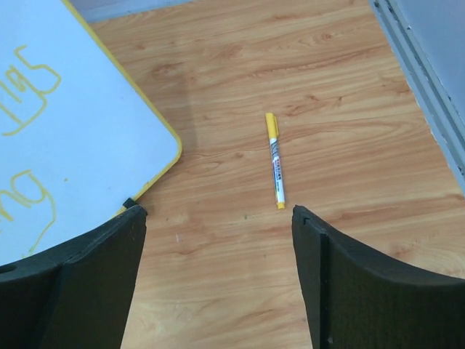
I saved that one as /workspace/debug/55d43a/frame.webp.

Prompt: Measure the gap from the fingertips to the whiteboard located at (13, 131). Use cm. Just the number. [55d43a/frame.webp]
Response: 27.9

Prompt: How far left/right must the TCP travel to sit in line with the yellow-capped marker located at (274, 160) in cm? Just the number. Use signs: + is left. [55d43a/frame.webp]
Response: -6.4

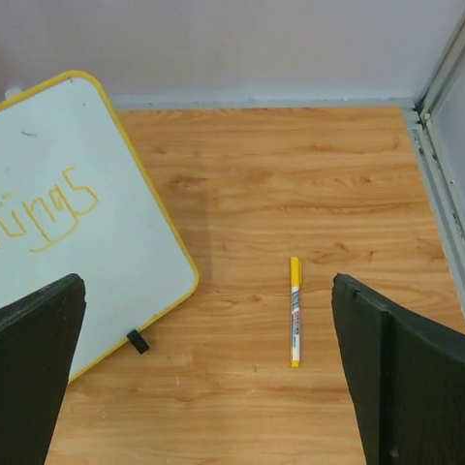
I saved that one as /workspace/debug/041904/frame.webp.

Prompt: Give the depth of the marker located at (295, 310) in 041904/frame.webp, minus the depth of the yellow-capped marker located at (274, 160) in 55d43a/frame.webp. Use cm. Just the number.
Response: 9.9

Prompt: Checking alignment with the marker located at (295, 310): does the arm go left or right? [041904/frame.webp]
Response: right

